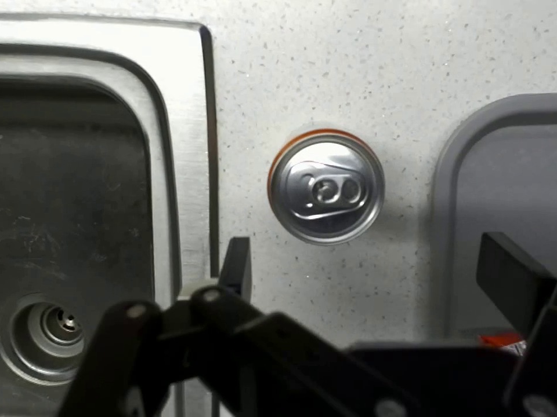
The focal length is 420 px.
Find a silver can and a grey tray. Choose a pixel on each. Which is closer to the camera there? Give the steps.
Silver can: pixel (326, 175), depth ≈ 19.7 cm
Grey tray: pixel (543, 180), depth ≈ 29.3 cm
Comparison: 19.7 < 29.3
Closer: silver can
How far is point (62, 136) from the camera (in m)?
0.428
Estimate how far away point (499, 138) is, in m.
0.288
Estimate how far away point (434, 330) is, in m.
0.320
